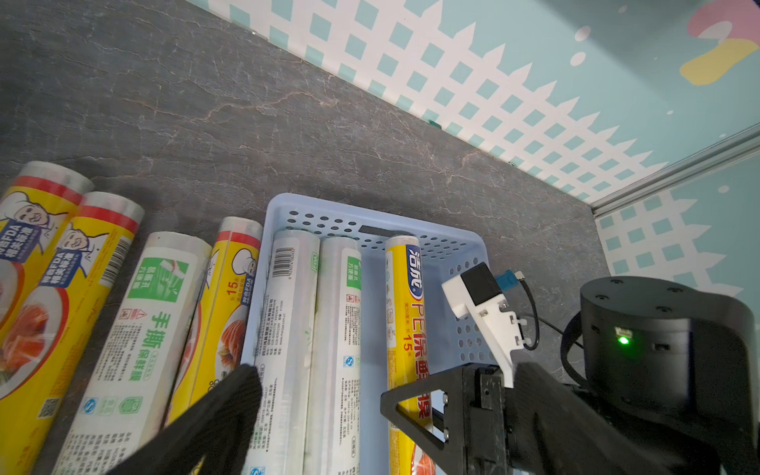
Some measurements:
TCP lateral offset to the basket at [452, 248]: right: 91 millimeters
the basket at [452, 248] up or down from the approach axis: down
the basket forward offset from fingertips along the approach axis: 237 millimeters
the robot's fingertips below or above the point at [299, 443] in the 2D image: above
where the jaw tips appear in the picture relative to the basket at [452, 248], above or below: below
